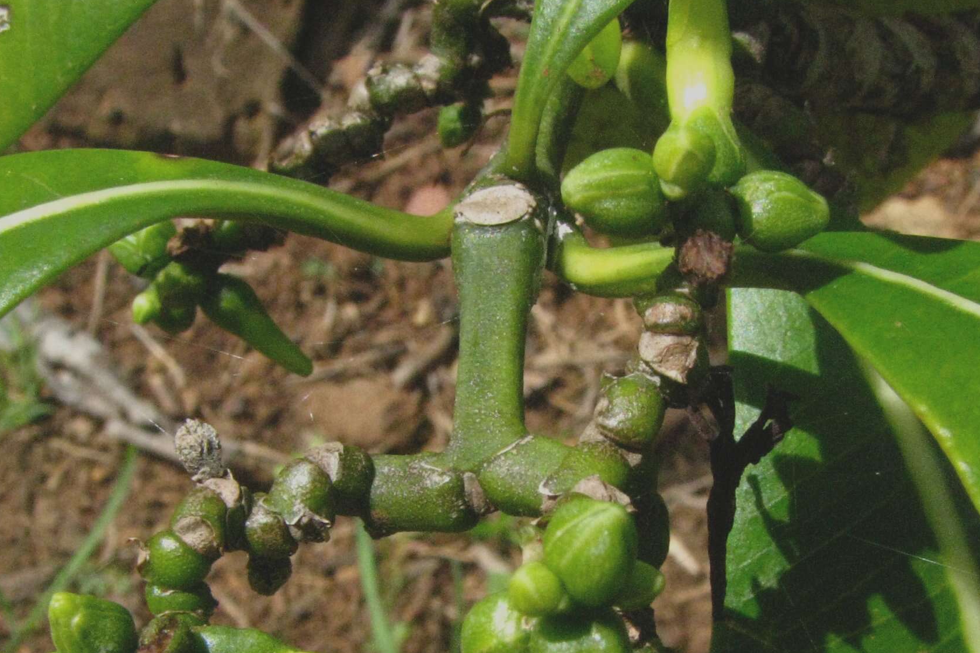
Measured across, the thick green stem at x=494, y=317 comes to 0.3 inches.
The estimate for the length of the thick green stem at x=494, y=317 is 1.3 inches.
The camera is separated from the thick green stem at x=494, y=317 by 8.5 inches.
